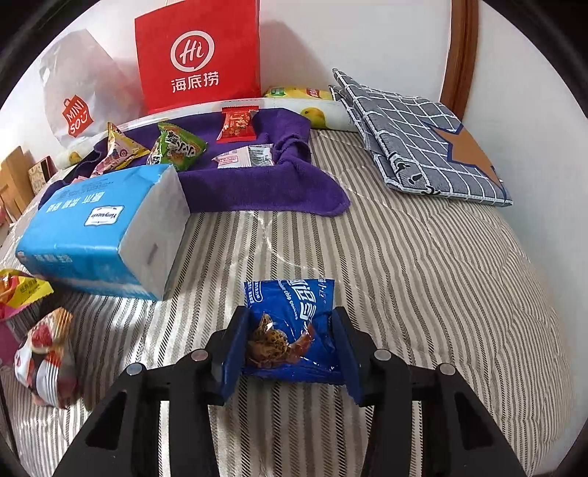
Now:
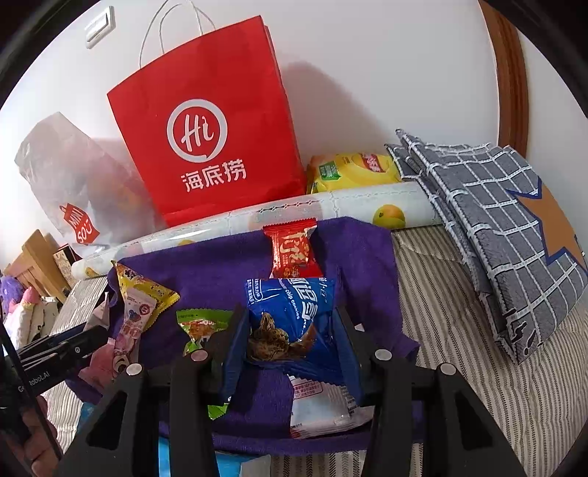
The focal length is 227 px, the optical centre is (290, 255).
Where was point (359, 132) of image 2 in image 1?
[310, 74]
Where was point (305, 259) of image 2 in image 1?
[246, 124]
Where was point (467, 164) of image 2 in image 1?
[389, 100]
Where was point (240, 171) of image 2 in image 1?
[214, 80]
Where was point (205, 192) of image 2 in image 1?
[186, 93]
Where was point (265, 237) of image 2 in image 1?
[222, 114]
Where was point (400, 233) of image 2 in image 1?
[322, 131]
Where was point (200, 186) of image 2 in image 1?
[183, 88]
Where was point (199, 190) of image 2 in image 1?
[182, 91]
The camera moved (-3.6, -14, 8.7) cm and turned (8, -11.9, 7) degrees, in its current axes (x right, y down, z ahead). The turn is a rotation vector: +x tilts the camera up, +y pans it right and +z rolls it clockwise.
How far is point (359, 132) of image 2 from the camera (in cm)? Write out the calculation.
Match in image 1: (310, 74)
Lens distortion: too large to triangulate
Depth ≈ 33.5 cm
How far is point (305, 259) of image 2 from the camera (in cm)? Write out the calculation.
Match in image 1: (246, 124)
Lens distortion: too large to triangulate
Depth ≈ 21.6 cm
